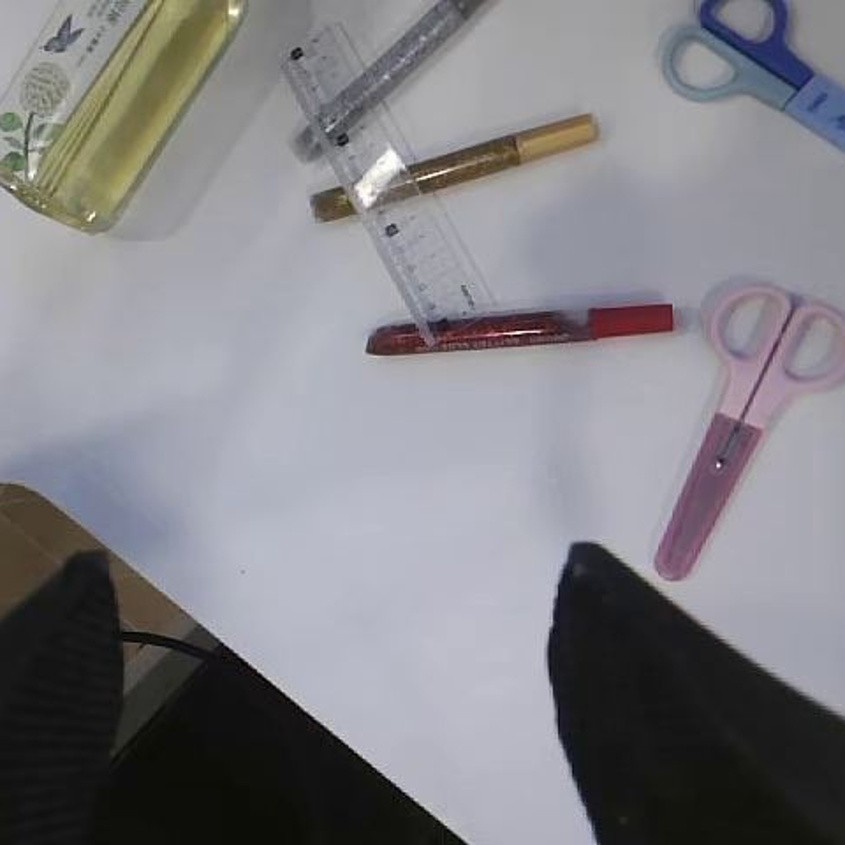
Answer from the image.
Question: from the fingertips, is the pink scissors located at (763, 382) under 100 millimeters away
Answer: Nope.

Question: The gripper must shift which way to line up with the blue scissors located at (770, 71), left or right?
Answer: Right.

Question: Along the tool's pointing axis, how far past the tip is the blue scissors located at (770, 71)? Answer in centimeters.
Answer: 27.2 centimeters.

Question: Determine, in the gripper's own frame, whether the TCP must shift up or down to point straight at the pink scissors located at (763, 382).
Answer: Down.

